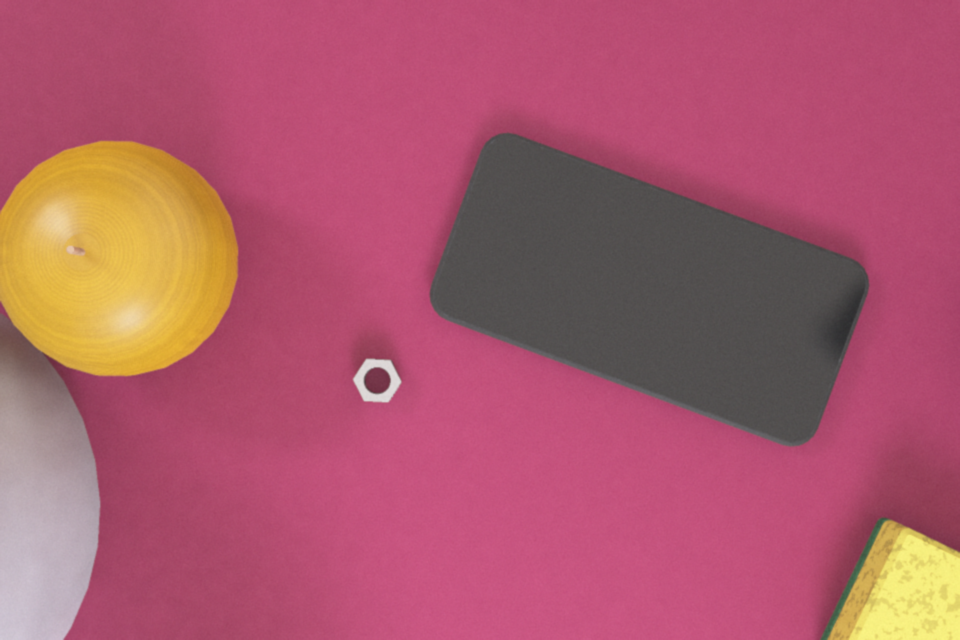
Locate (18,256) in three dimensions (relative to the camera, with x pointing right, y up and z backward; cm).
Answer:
(-15.3, 2.1, -38.4)

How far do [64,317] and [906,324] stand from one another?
31.3 centimetres

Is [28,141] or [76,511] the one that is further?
[28,141]

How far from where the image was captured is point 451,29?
0.457 metres

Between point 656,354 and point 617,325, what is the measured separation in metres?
0.019

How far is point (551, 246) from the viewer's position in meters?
0.448

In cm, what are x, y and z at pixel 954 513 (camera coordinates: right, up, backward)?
(18.6, -7.6, -45.4)

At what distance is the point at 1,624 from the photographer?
14.30 inches

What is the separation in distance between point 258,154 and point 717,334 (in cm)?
19.3

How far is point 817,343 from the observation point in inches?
17.59

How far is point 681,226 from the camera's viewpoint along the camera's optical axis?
447 mm

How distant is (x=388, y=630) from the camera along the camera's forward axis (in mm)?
455

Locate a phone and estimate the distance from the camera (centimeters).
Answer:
(649, 289), 44.7 centimeters

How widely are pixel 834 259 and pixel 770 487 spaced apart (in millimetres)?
92

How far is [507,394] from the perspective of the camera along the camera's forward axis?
45.5 centimetres

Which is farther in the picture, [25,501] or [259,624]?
[259,624]

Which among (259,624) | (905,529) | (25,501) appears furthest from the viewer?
(259,624)

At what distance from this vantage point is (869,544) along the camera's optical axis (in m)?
0.450
